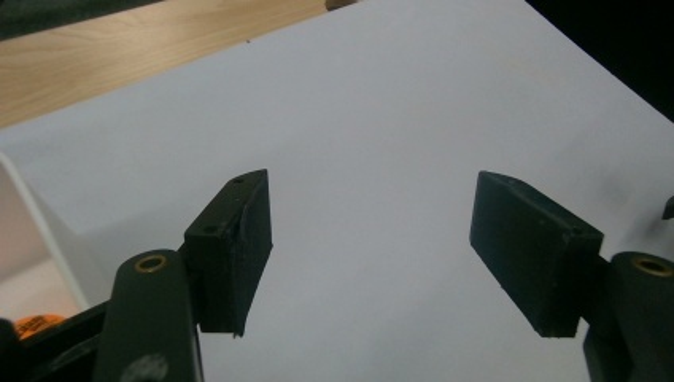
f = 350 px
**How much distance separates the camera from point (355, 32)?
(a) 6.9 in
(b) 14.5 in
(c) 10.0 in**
b

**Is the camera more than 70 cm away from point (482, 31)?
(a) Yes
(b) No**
b

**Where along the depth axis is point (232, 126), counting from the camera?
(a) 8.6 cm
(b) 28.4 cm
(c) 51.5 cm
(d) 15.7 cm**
b

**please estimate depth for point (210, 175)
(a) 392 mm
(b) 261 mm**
b

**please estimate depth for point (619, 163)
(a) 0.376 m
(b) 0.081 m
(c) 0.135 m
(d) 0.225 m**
a

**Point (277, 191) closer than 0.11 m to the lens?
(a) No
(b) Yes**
a

